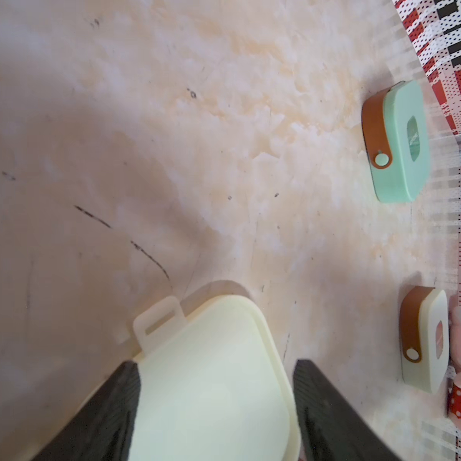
For the lid at (215, 408), give the up-or-down offset from the gripper's boresight in the wrist image. Use metres. Number only. Count down as positive. +0.05
Exercise: find the lateral displacement from the fingertips to the mint green case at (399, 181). Use metres. Number only. Positive means left. -0.18
Distance from the jaw tips to the mint green case along the approach axis (metres)? Number only. 0.18
